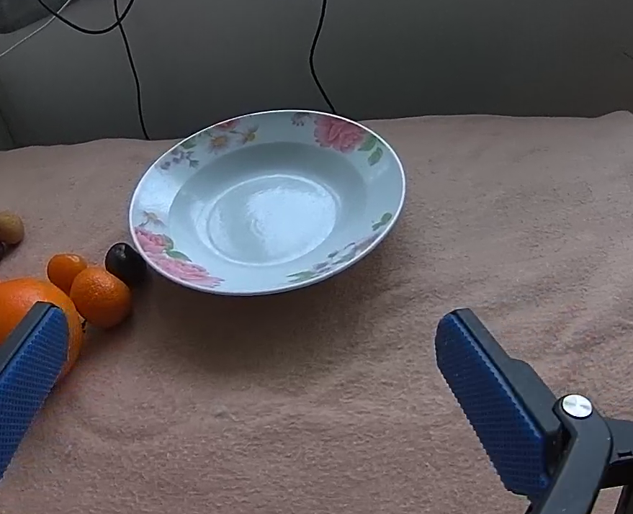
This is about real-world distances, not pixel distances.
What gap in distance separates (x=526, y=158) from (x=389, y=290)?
0.171m

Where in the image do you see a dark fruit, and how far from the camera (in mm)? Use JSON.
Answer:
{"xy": [126, 264], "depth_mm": 253}

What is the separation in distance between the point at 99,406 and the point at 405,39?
45.5 cm

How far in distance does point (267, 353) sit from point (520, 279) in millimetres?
150

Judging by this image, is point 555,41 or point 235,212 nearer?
point 235,212

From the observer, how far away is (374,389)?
21.1cm

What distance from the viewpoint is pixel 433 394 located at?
0.204 meters

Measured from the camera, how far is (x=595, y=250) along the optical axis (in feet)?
0.821

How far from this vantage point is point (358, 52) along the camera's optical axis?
458 mm

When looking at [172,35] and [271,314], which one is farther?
[172,35]

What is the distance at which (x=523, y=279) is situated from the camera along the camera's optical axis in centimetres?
24.4

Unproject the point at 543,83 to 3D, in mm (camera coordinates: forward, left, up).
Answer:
(478, -295, 203)

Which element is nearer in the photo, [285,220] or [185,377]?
[185,377]

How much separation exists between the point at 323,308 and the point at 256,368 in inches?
2.02

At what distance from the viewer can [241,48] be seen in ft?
1.487

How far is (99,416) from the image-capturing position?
202 millimetres

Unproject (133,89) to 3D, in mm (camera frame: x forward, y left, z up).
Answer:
(489, 226, 205)

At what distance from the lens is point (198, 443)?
0.193m

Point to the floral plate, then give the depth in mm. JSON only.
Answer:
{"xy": [175, 197], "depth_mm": 296}
